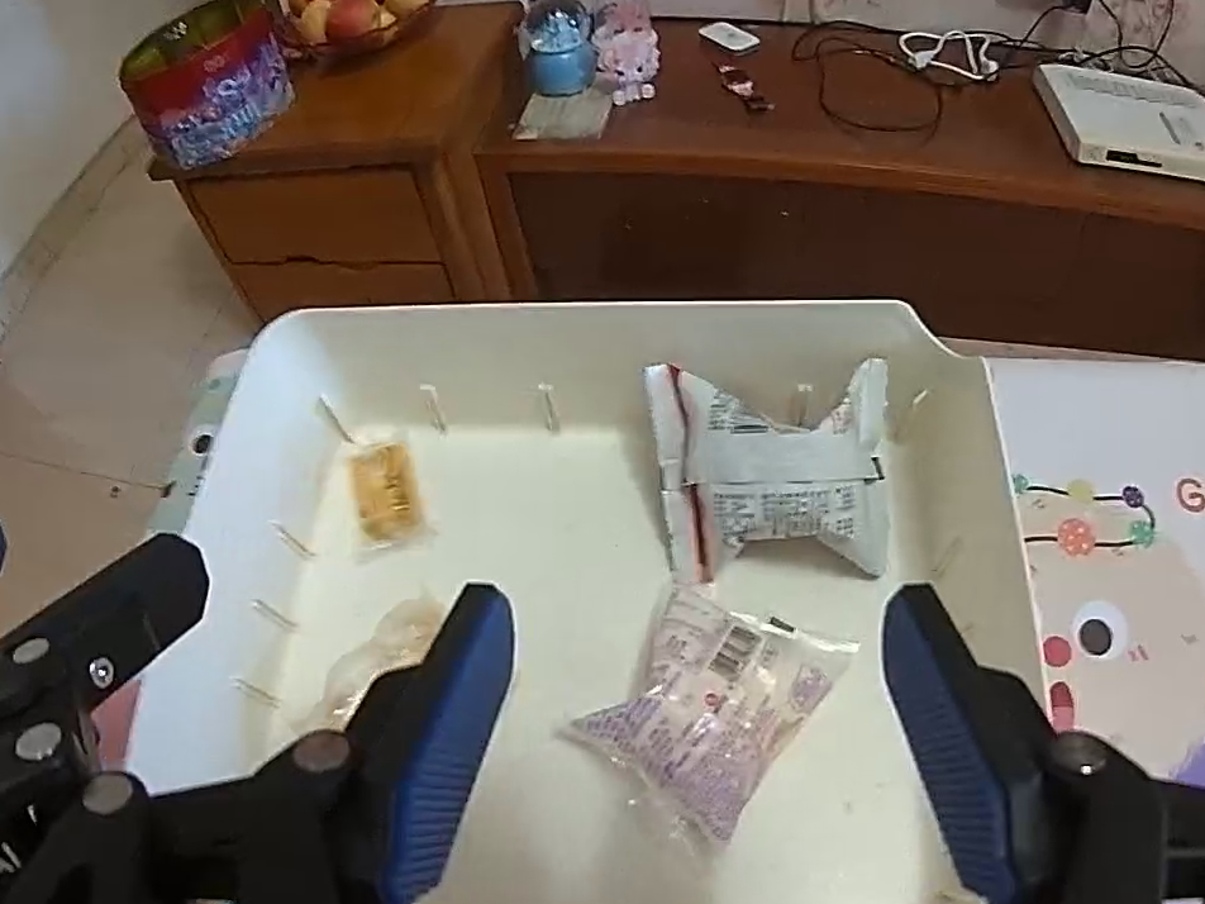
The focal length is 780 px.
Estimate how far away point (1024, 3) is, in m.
1.103
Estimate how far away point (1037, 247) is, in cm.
104.4
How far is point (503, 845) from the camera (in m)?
0.260
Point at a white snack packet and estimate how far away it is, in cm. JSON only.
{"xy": [739, 476], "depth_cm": 29.8}
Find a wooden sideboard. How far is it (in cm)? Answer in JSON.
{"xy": [394, 185], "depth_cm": 91.2}
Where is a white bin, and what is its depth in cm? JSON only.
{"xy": [837, 865], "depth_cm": 25.4}
